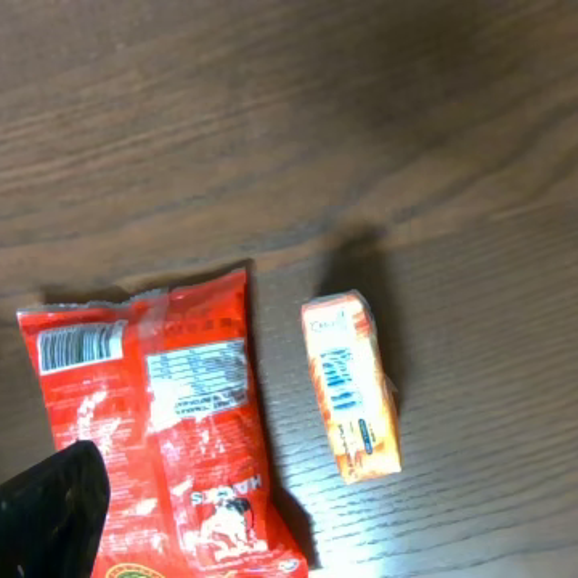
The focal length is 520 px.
- If the camera swivels sideways, in which direction, left or right, does the white barcode label near (76, 345) get centred before it is lost?
= left
- In the picture, is moving to the white barcode label near (76, 345) from the centre a move away from or towards the right edge?
= away from
